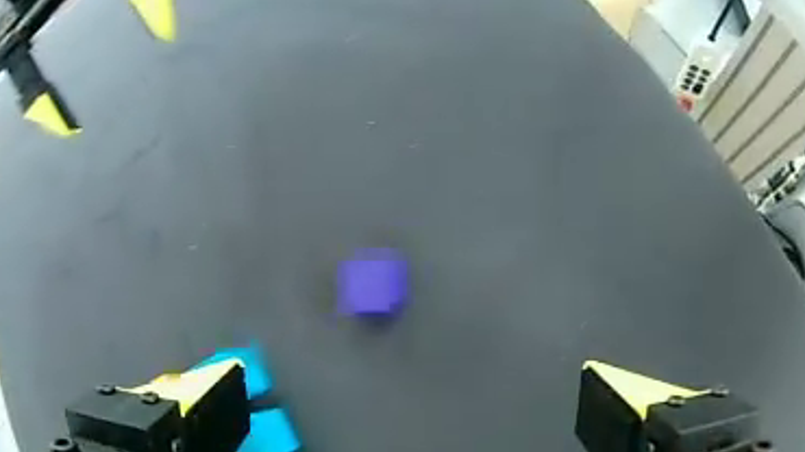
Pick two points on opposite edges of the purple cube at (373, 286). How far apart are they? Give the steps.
Actual size ~ 3.6 cm
Edge pixels: (373, 250), (373, 316)
Apparent size = 316 - 250 = 66 px
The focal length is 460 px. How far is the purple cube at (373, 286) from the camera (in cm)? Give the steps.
Distance = focal length * actual size / apparent size = 460 * 3.6 / 66 = 25.1 cm
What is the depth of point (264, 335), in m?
0.283
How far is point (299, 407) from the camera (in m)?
0.264
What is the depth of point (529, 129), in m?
0.292
